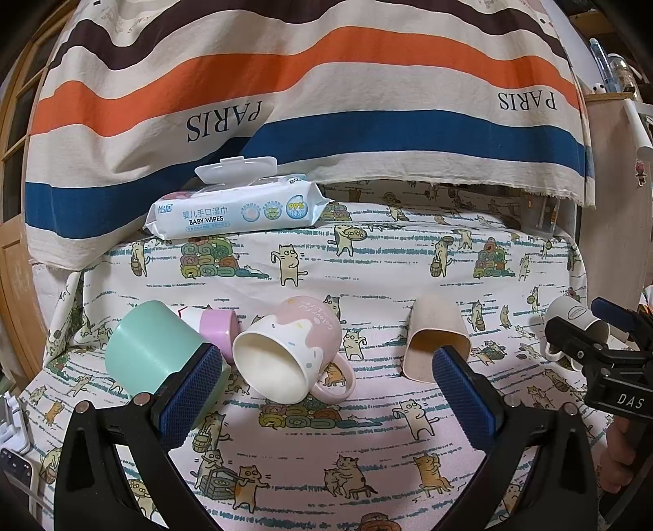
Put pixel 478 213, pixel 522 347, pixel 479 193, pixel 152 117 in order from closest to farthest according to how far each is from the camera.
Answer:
pixel 152 117
pixel 522 347
pixel 478 213
pixel 479 193

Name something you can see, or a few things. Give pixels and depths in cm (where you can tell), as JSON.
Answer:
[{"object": "beige cup", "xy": [436, 339]}, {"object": "lilac cup", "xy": [218, 326], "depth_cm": 24.8}, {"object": "mint cup", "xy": [151, 347], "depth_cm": 15.5}]

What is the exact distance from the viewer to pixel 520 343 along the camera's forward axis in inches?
11.20

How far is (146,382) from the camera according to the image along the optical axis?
0.473ft

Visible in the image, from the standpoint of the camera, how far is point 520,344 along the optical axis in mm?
282

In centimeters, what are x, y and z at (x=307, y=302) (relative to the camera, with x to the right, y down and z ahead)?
(-1.8, 3.0, 25.5)

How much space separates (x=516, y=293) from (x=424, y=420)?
12.29 inches

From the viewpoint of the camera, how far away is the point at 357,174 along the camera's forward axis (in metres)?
0.347

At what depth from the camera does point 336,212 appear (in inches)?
14.75

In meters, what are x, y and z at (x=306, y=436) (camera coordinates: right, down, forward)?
(-0.016, 0.140, 0.181)

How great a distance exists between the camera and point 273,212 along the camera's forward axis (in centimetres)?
26.1

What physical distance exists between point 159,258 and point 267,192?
0.519 feet

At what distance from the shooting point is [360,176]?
1.139 ft

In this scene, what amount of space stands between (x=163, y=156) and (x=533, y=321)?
2.074 feet

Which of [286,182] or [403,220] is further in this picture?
[403,220]

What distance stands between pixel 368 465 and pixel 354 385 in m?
0.093

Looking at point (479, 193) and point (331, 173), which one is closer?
point (331, 173)

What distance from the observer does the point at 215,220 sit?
251 millimetres
